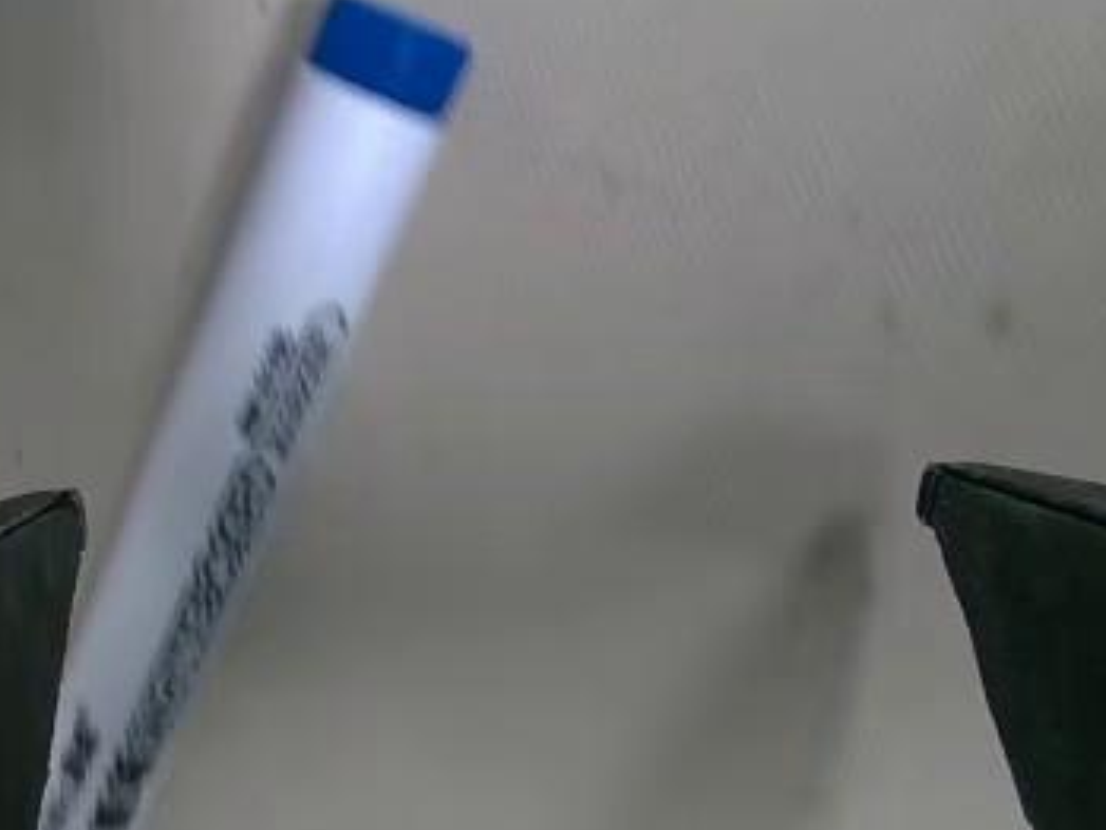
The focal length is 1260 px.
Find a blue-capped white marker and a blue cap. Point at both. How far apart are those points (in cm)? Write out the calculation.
Blue-capped white marker: at (331, 201), depth ≈ 11.3 cm
Blue cap: at (372, 49), depth ≈ 10.9 cm
Gap in the image plane ≈ 1.3 cm
Depth gap = 11.3 − 10.9 = 0.4 cm
Straight-line distance = √(gap in the image plane² + depth gap²) = √(1.3² + 0.4²) = 1.4 cm
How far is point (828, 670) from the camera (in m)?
0.122
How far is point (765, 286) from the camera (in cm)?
11.6
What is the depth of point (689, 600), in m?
0.123
